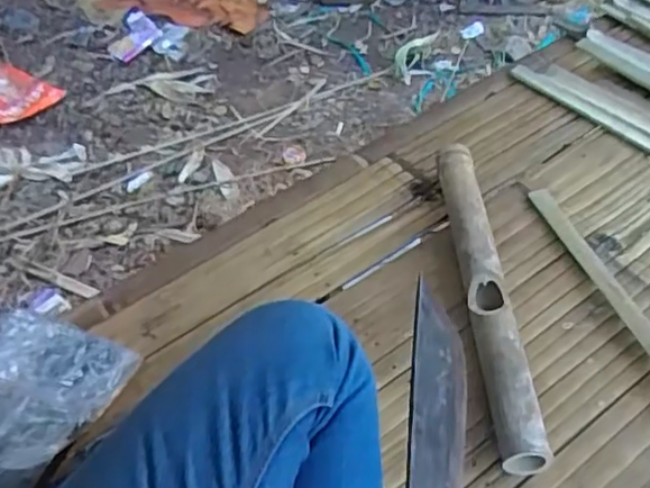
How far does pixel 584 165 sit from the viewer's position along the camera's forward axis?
0.830 m

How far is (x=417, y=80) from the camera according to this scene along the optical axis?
2138 mm

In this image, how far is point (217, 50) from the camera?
2.354 metres

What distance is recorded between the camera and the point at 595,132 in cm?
86.4

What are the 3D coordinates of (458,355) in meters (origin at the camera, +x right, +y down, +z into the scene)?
(0.066, 0.055, 0.337)

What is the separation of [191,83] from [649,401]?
74.01 inches

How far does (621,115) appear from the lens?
2.857 ft

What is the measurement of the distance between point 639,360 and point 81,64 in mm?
2172

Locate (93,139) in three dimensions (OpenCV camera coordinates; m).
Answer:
(-0.665, -0.305, 2.146)

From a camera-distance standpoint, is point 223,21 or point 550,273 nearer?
point 550,273

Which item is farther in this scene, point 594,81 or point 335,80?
point 335,80

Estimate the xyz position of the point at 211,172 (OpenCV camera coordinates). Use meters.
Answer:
(-0.298, -0.193, 1.930)

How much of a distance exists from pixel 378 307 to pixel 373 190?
0.609 feet

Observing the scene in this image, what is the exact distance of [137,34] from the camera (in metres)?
2.419

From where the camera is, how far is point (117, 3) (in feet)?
8.593

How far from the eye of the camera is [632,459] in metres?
0.587

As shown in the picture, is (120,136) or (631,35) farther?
(120,136)

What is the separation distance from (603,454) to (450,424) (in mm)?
349

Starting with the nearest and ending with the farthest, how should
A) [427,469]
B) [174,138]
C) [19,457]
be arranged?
[427,469] < [19,457] < [174,138]

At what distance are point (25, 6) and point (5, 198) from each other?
1018mm

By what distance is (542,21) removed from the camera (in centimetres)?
217.7

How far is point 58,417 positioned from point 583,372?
19.68 inches

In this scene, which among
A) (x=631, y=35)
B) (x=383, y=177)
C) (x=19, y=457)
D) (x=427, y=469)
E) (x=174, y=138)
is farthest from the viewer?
(x=174, y=138)
